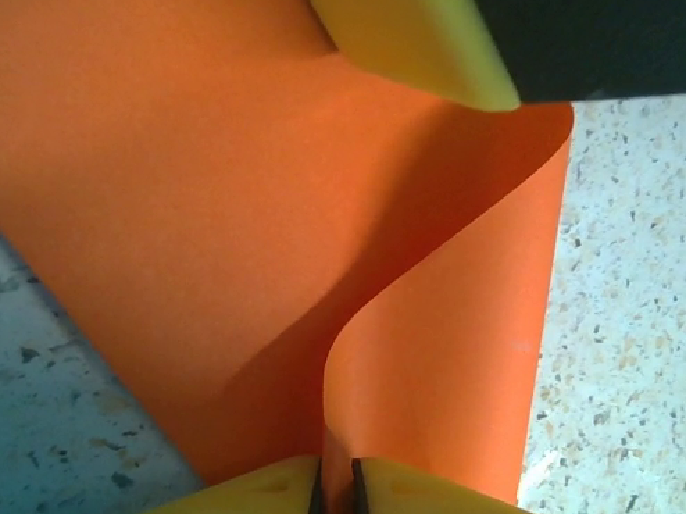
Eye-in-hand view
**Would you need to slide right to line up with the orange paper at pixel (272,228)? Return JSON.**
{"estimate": false}

